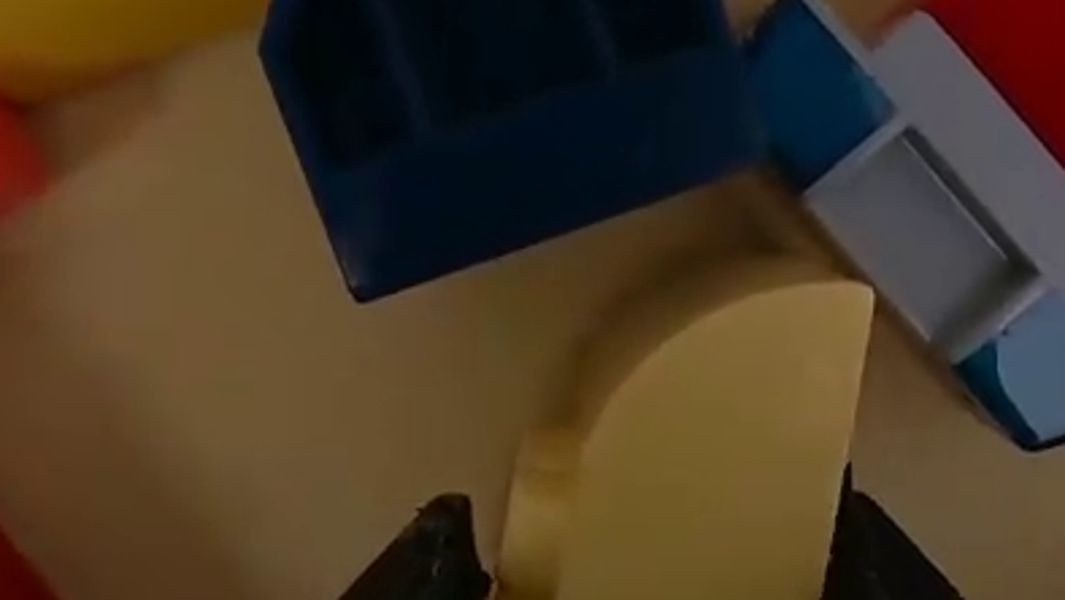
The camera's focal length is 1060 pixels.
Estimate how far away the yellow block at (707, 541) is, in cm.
8.2
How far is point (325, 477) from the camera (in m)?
0.107
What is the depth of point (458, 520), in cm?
8.6
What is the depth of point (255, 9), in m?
0.102
